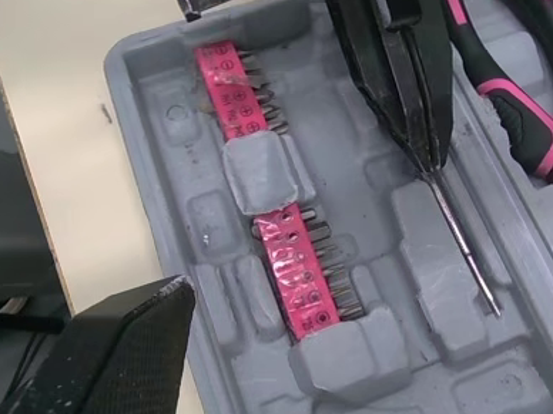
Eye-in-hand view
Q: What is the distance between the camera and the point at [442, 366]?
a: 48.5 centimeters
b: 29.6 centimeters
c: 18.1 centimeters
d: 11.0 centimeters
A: c
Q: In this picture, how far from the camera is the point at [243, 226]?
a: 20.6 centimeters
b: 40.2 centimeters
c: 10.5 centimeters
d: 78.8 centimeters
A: a
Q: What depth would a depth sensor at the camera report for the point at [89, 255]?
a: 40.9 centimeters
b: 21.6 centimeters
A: b
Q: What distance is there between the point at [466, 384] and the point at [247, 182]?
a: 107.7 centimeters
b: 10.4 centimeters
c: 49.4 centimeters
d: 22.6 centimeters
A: b
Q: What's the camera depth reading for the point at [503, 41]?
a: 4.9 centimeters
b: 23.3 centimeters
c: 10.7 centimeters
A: b
